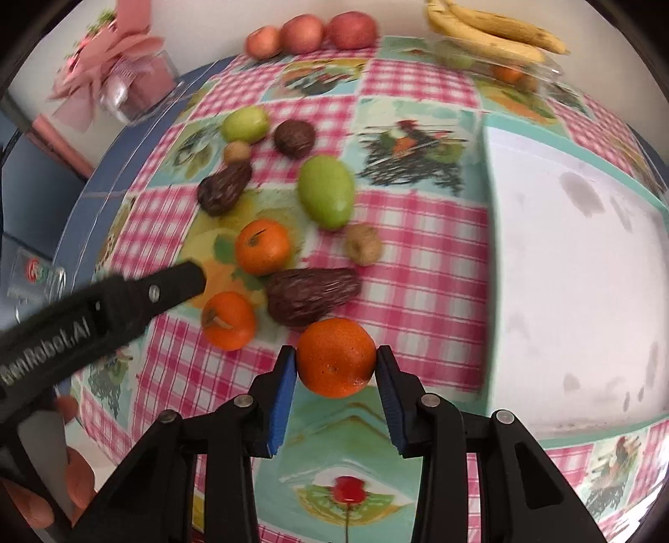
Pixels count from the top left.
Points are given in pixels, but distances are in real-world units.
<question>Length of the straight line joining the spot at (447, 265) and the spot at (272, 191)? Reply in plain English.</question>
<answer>Roughly 14.4 cm.</answer>
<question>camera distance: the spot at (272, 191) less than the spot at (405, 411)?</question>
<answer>No</answer>
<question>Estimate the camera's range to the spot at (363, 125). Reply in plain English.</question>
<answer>Maybe 20.0 cm.</answer>
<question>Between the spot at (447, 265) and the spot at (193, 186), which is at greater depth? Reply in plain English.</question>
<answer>The spot at (193, 186) is further away.</answer>
